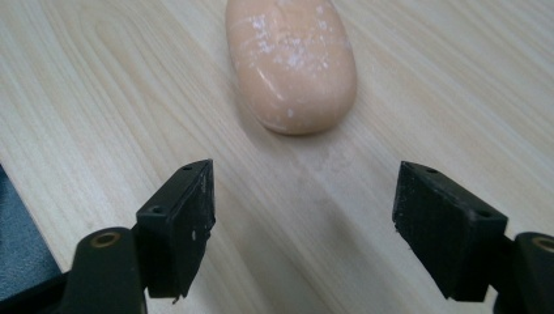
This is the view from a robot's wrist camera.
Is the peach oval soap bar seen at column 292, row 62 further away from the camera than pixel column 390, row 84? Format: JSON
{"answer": false}
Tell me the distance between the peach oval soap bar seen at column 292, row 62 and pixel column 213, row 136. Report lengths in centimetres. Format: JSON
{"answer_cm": 5}
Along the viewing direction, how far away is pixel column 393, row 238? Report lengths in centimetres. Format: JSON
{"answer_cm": 13}
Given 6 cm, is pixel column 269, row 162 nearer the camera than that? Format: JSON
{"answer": false}
